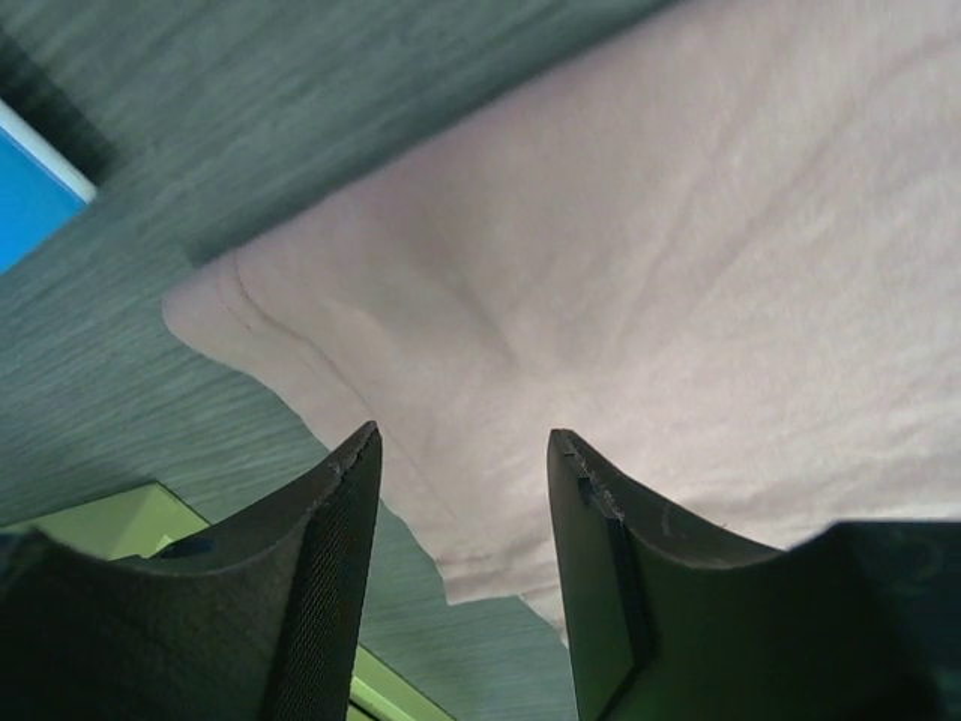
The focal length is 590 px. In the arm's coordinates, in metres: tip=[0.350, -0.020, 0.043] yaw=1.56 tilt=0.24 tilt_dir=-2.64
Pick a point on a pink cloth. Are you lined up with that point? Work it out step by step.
Pink cloth: pixel (682, 254)
Going straight down, the gripper lands at: (482, 361)
Gap right in the picture ≈ 0.050 m
Gap up in the picture ≈ 0.040 m
Picture right, in the arm's axes = (cos(yaw), sin(yaw)) = (cos(1.56), sin(1.56)) = (0.011, 1.000)
Picture up, in the arm's axes = (-sin(yaw), cos(yaw)) = (-1.000, 0.011)
Move = gap right × picture right + gap up × picture up = 0.050 × (0.011, 1.000) + 0.040 × (-1.000, 0.011) = (-0.039, 0.050) m
Goal = tip + move = (0.350, -0.020) + (-0.039, 0.050) = (0.311, 0.030) m
Distance to move = √((-0.039)² + 0.050²) = 0.063 m
Lined up (within 0.02 m)? 0.063 ≥ 0.02, so no
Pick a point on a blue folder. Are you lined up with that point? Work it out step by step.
Blue folder: pixel (45, 191)
Going straight down, the gripper lands at: (482, 361)
Gap right in the picture ≈ -0.100 m
Gap up in the picture ≈ 0.055 m
Picture right, in the arm's axes = (cos(yaw), sin(yaw)) = (cos(1.56), sin(1.56)) = (0.011, 1.000)
Picture up, in the arm's axes = (-sin(yaw), cos(yaw)) = (-1.000, 0.011)
Move = gap right × picture right + gap up × picture up = -0.100 × (0.011, 1.000) + 0.055 × (-1.000, 0.011) = (-0.056, -0.099) m
Goal = tip + move = (0.350, -0.020) + (-0.056, -0.099) = (0.294, -0.119) m
Distance to move = √((-0.056)² + (-0.099)²) = 0.114 m
Lined up (within 0.02 m)? 0.114 ≥ 0.02, so no
